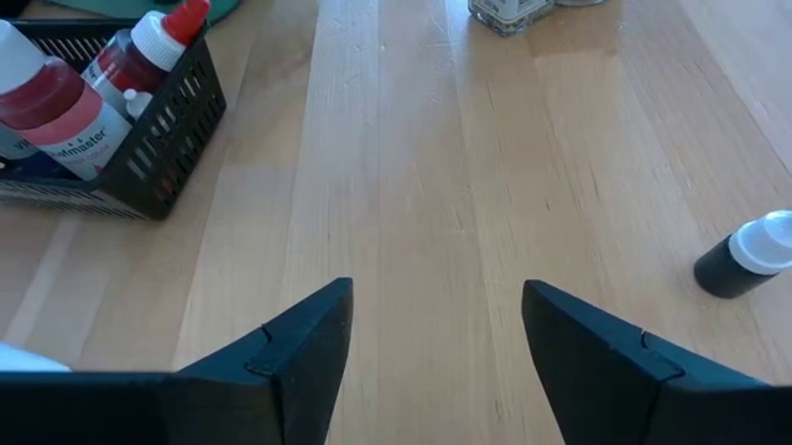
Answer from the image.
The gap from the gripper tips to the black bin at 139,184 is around 0.165 m.
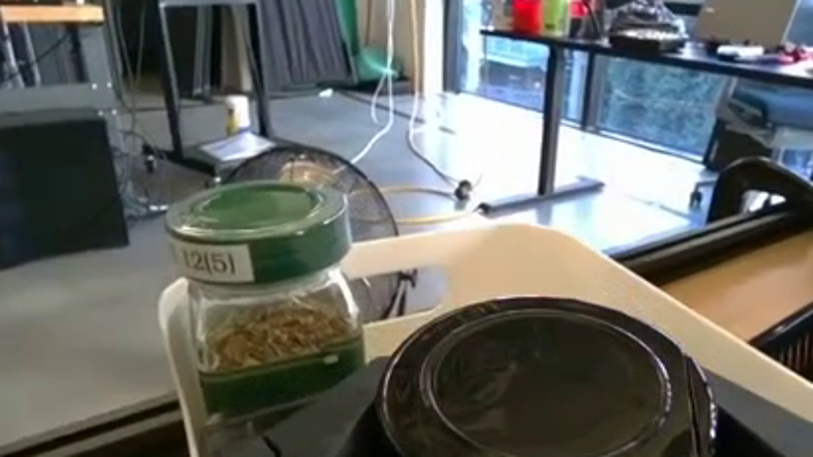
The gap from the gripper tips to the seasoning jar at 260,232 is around 0.077 m.
